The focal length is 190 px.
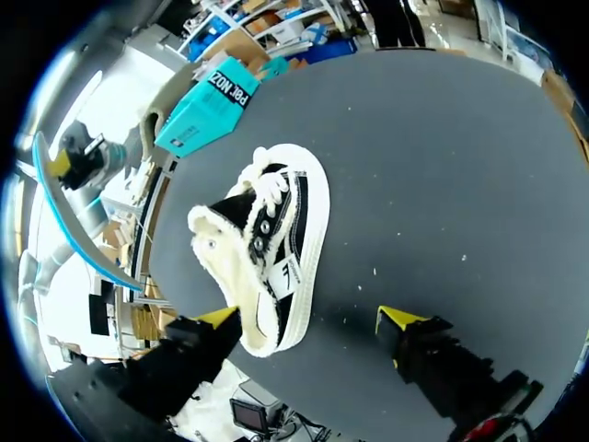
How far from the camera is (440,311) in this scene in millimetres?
144

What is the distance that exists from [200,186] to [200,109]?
0.200 m

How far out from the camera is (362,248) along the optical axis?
0.660 ft

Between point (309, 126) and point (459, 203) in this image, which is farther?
point (309, 126)

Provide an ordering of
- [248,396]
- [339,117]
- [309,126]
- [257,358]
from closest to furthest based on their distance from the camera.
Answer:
[257,358] → [339,117] → [309,126] → [248,396]

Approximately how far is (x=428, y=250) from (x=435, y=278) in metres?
0.030

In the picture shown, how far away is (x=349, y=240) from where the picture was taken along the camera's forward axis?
0.210m

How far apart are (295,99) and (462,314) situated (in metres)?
0.448

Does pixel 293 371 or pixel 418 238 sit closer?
pixel 418 238

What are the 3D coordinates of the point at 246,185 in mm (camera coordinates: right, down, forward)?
(-64, -53, 192)

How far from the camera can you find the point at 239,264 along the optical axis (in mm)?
214

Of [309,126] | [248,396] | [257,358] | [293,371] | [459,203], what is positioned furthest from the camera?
[248,396]

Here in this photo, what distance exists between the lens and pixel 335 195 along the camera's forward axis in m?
0.232

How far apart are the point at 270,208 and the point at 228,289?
4.11 inches

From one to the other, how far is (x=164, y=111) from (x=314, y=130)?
183.5 centimetres

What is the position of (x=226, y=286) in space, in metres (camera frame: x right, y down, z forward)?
(-0.090, 0.057, 0.199)

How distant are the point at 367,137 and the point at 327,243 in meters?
0.153

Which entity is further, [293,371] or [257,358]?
[257,358]

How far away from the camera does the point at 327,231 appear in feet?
0.740

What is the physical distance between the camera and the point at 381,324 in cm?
9.9

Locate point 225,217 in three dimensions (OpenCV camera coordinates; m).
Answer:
(-0.065, -0.014, 0.143)

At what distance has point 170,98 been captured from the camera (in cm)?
111.3

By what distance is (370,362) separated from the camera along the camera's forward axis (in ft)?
0.535
